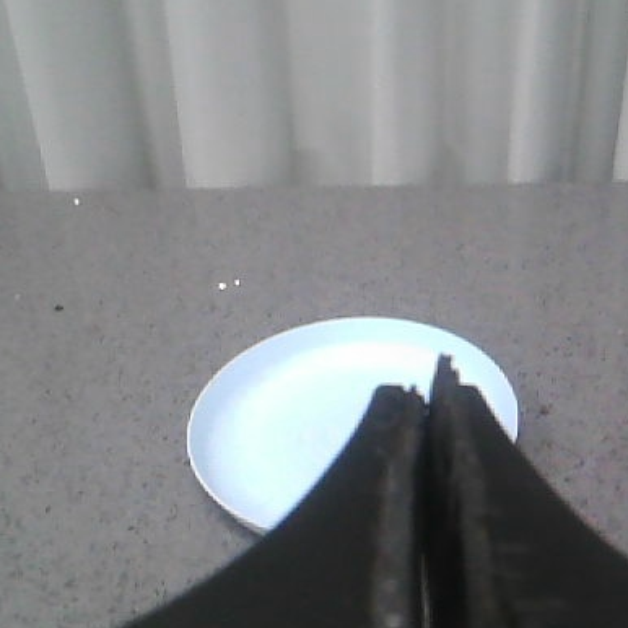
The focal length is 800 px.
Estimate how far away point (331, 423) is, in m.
0.473
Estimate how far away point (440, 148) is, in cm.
77.1
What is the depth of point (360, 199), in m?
0.741
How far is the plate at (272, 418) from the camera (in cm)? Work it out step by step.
True span: about 18.3 cm
Edges: (191, 461), (486, 353)
Span in pixels = sqrt((486 - 191)^2 + (461 - 353)^2) = 314 px
Depth = focal length * true span / span in pixels = 800 * 18.3 / 314 = 46.6 cm
